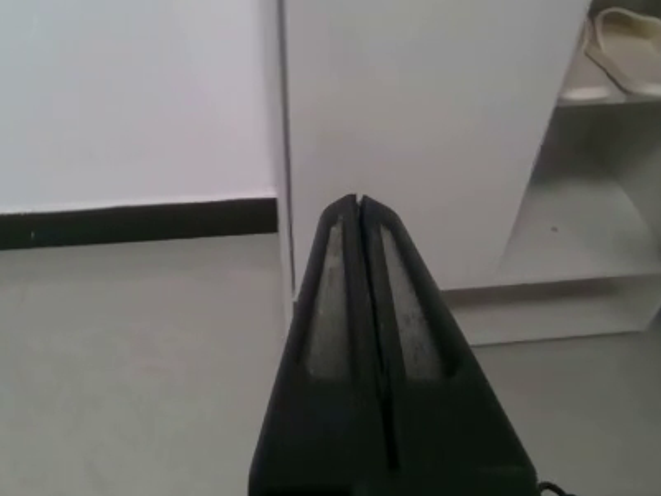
The distance from the camera to the surface at 267,234 comes out to 74 cm.
The distance from the camera to the surface at 571,219 comes out to 63 cm.
The distance from the camera to the surface at 73,478 comes out to 53 cm.
